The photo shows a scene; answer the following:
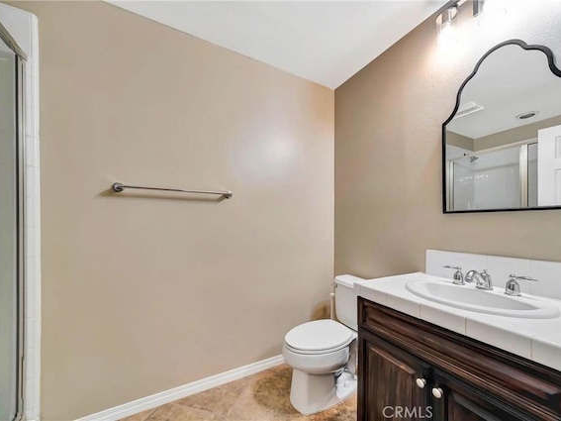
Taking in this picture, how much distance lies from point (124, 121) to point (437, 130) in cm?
178

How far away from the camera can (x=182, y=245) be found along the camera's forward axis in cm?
156

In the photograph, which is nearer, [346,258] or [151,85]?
[151,85]

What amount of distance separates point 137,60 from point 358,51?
56.3 inches

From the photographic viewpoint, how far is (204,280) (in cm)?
163

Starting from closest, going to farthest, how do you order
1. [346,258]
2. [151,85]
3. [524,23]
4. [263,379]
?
1. [524,23]
2. [151,85]
3. [263,379]
4. [346,258]

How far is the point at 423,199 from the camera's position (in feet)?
4.91

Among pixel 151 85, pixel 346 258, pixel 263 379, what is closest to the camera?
pixel 151 85

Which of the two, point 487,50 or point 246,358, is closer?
point 487,50

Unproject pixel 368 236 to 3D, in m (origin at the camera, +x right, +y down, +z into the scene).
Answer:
(0.65, 0.19, 1.85)

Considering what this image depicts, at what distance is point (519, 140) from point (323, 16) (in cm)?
120

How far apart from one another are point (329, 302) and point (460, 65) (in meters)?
1.84

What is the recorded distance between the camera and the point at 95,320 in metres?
1.32

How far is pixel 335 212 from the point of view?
7.16 feet

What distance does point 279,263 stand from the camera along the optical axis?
1.93 meters

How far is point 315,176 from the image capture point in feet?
6.94

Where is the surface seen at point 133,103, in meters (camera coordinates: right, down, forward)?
(-0.85, -0.62, 1.42)

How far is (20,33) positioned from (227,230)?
142 cm

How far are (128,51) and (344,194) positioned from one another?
1748 mm

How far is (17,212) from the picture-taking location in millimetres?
1146

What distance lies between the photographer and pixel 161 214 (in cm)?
150

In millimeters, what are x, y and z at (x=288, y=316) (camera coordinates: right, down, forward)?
(60, 836, 1971)

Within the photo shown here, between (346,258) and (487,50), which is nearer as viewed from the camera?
(487,50)
